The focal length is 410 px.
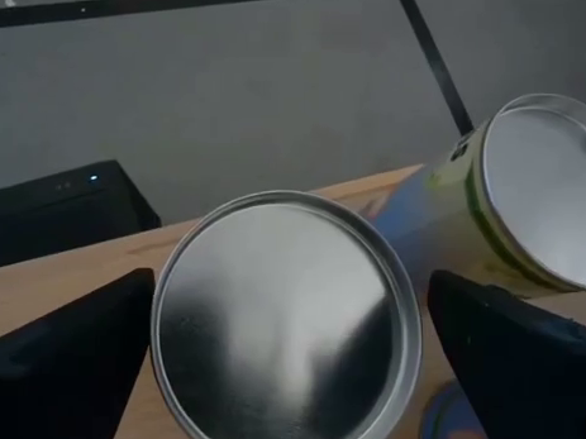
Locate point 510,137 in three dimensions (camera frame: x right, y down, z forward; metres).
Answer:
(0.077, -0.029, 0.151)

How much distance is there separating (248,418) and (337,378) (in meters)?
0.025

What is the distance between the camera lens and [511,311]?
8.4cm

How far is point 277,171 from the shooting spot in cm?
128.2

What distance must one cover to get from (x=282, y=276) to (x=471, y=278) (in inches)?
3.21

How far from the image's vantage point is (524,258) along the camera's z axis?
13.5 centimetres

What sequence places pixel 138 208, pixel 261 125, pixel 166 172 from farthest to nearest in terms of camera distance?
pixel 261 125 → pixel 166 172 → pixel 138 208

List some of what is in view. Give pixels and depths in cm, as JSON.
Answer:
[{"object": "silver-topped can", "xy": [286, 316], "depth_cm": 11.1}]

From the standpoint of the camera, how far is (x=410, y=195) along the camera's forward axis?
0.557 feet

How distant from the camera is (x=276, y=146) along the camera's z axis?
1308 mm

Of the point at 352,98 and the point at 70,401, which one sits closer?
the point at 70,401

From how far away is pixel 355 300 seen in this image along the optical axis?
0.384ft

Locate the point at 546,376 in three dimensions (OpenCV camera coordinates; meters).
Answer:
(0.043, 0.027, 0.073)

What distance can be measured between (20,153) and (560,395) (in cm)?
132.0

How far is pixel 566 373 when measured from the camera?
0.069 metres

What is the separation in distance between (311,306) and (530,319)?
5.2 centimetres

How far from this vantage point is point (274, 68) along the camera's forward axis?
4.571 ft

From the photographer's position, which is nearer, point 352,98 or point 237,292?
point 237,292
